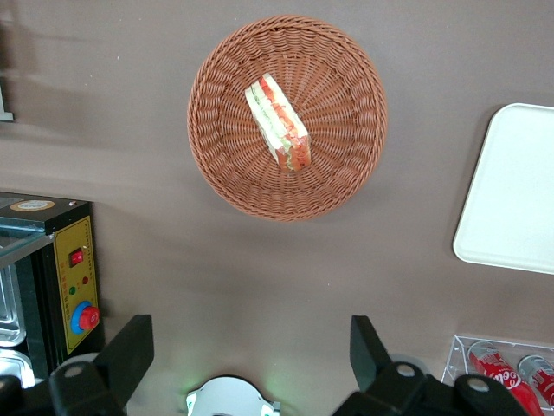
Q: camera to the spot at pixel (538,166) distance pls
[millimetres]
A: The depth is 530 mm.
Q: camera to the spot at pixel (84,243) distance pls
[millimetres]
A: The depth is 600 mm.
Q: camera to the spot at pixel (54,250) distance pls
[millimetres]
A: The depth is 525 mm.
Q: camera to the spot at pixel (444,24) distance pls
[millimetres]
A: The depth is 483 mm.
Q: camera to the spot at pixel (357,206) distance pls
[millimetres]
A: The depth is 575 mm.
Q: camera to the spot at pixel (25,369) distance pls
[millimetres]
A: The depth is 591 mm.
